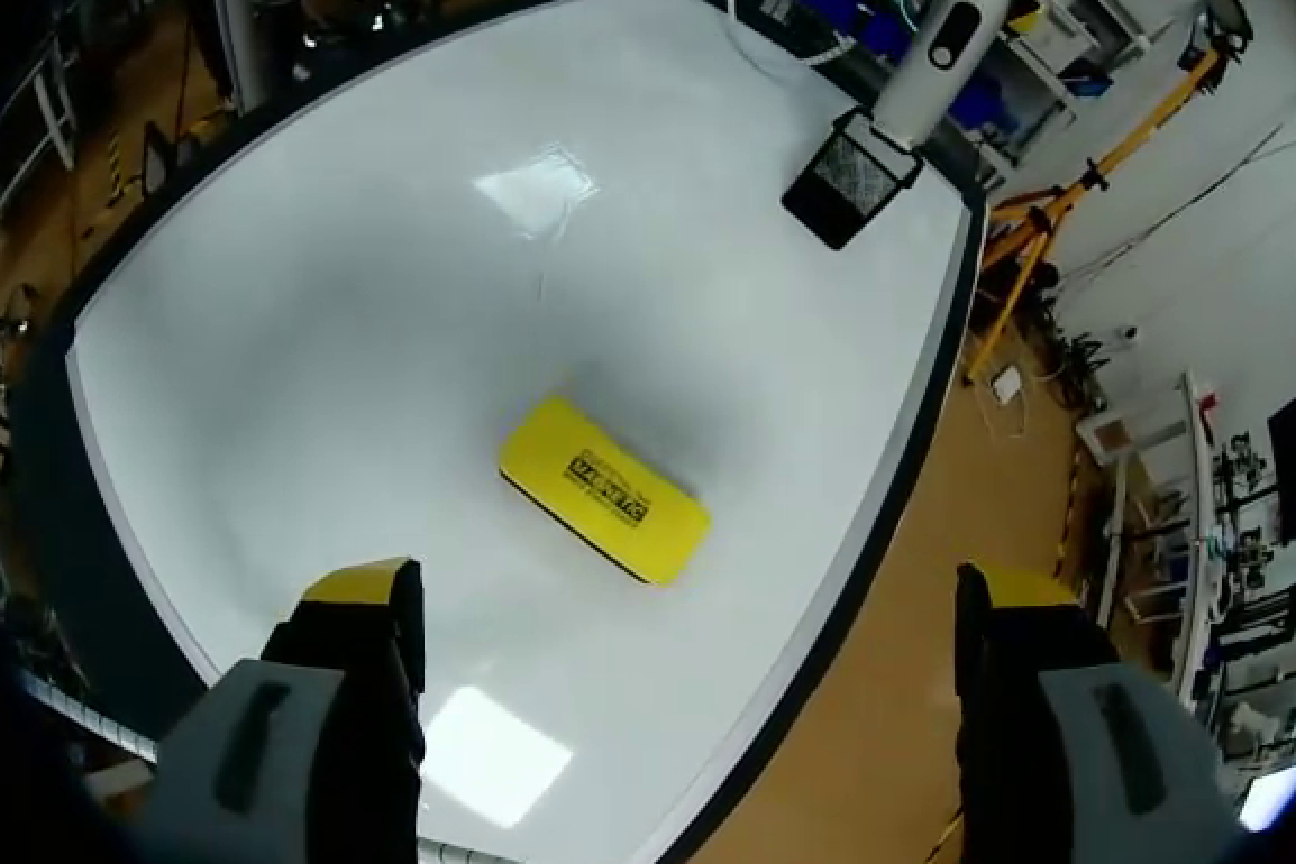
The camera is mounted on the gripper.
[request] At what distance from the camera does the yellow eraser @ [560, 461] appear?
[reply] Roughly 8.9 in from the viewpoint.
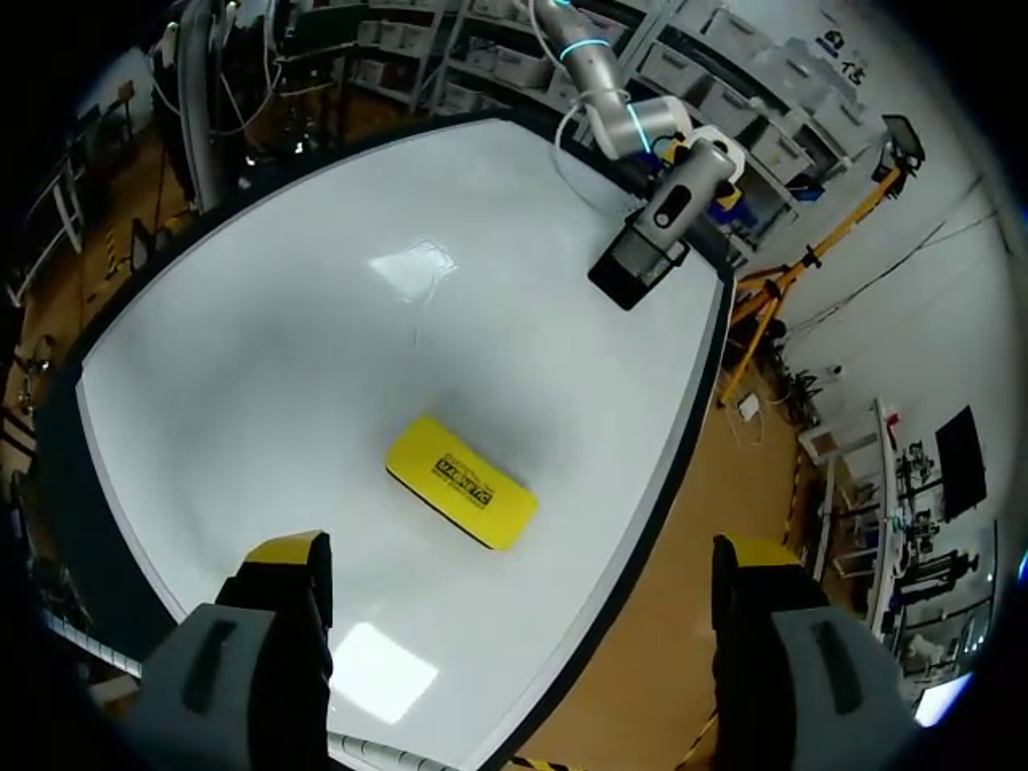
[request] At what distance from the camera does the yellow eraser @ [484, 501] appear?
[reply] Roughly 9.0 in from the viewpoint.
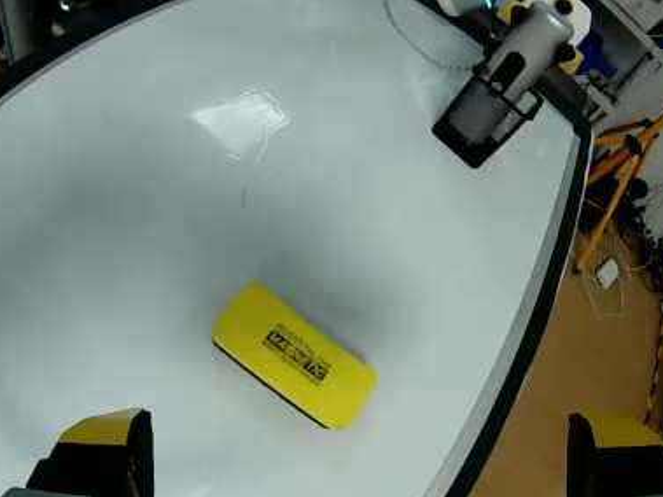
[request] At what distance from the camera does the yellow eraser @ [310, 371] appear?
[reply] Roughly 9.0 in from the viewpoint.
